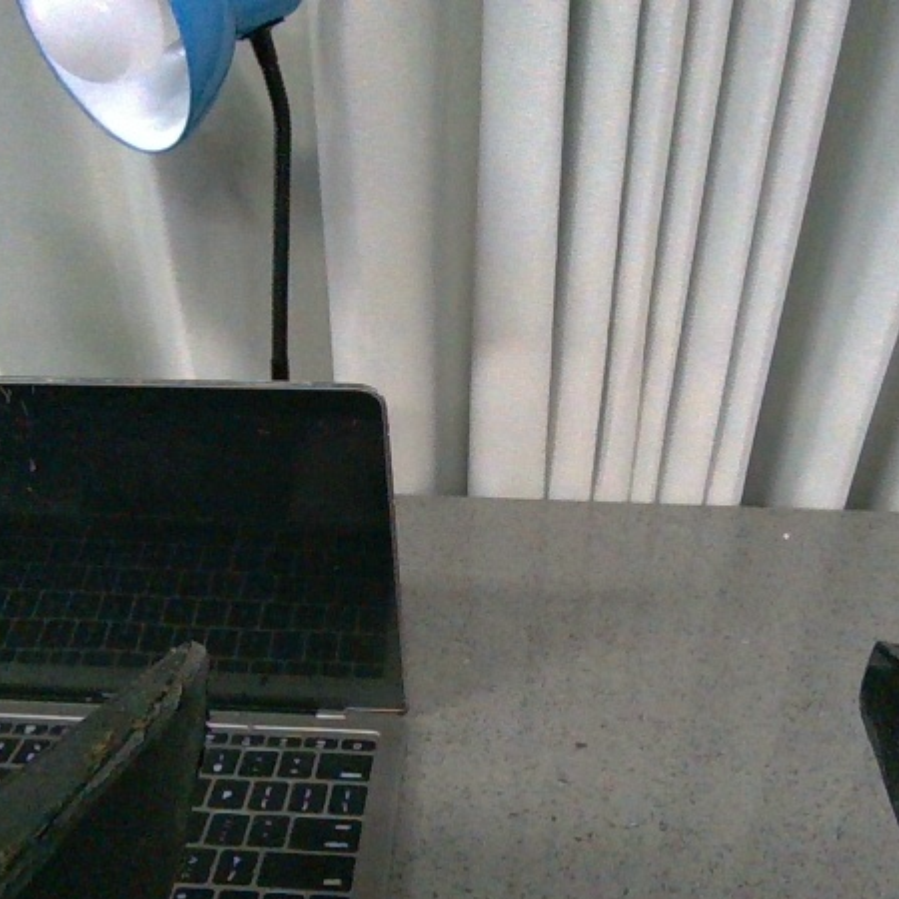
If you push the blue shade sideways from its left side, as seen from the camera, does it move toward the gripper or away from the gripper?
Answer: Toward the gripper
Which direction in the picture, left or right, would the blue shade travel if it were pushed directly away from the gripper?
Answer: Left
